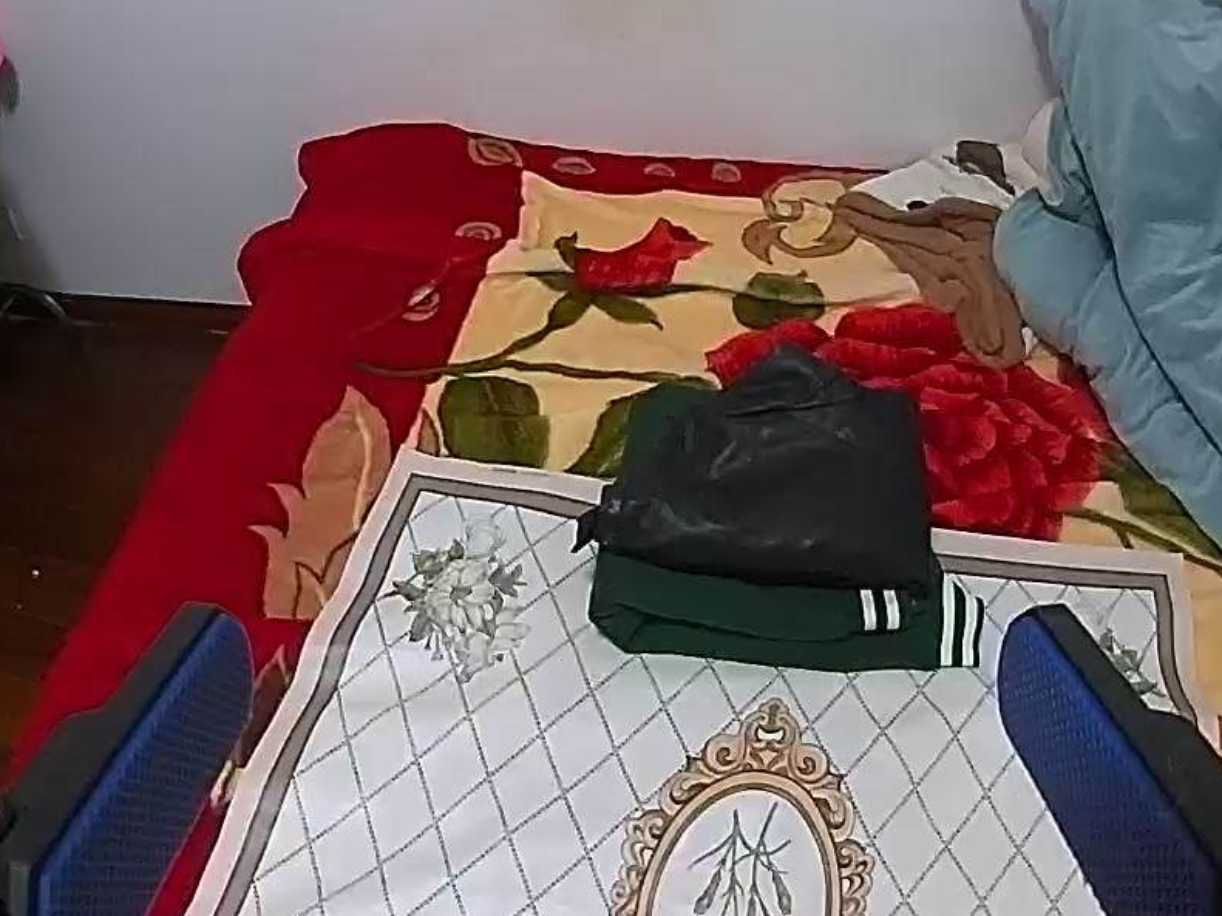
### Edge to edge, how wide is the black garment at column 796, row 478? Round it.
28 centimeters

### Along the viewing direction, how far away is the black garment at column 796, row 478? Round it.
80 centimeters

